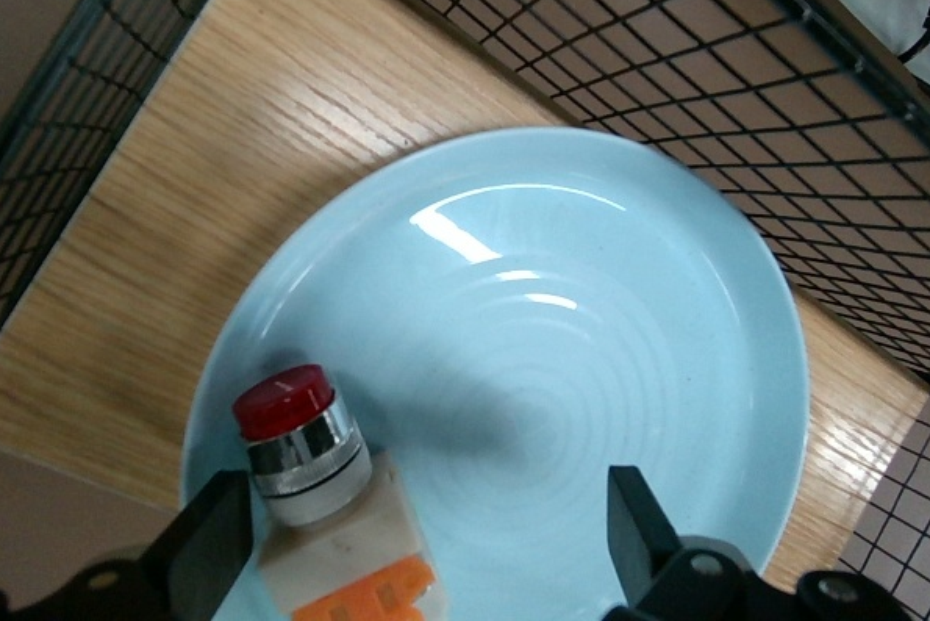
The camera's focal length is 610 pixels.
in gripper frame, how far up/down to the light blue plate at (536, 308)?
Move the gripper 44 mm up.
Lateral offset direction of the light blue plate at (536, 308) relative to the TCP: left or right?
Right.
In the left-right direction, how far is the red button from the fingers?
Should be 34 mm to the left.
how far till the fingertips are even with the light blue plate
21 mm more.
